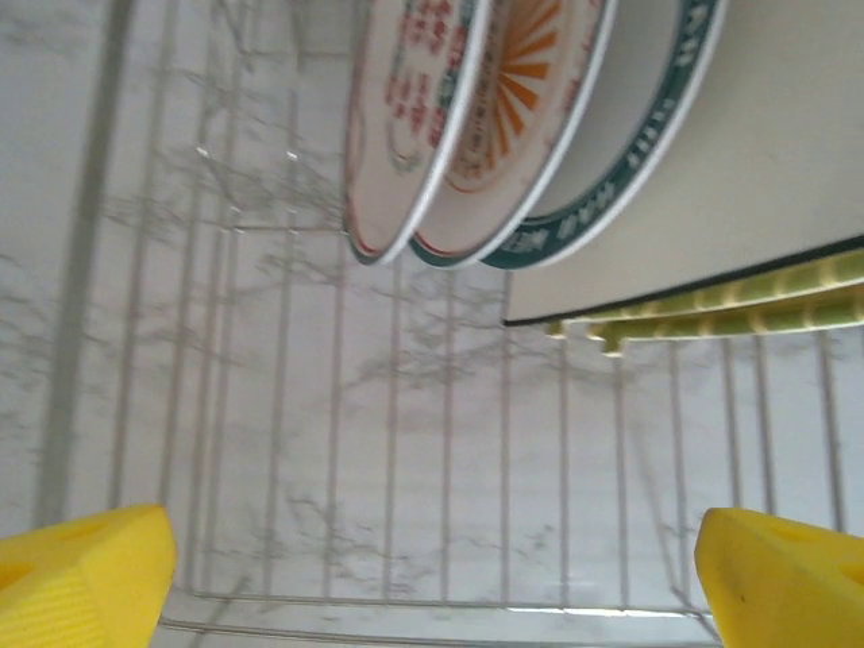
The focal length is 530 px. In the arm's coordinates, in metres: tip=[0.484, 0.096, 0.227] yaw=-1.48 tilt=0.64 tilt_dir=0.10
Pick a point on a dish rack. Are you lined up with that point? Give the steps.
Dish rack: at (382, 466)
Going straight down, the gripper lands at: (438, 472)
Error right in the picture: about -0.031 m
Error up in the picture: about 0.003 m
Picture right, in the arm's axes = (cos(yaw), sin(yaw)) = (cos(-1.48), sin(-1.48)) = (0.091, -0.996)
Picture up, in the arm's axes = (-sin(yaw), cos(yaw)) = (0.996, 0.091)
Move = error right * picture right + error up * picture up = -0.031 * (0.091, -0.996) + 0.003 * (0.996, 0.091) = (0.000, 0.031) m
Goal = tip + move = (0.484, 0.096) + (0.000, 0.031) = (0.484, 0.127) m
Length of the move = sqrt(0.000^2 + 0.031^2) = 0.031 m
Lined up (within 0.02 m)? 0.031 >= 0.02, so no
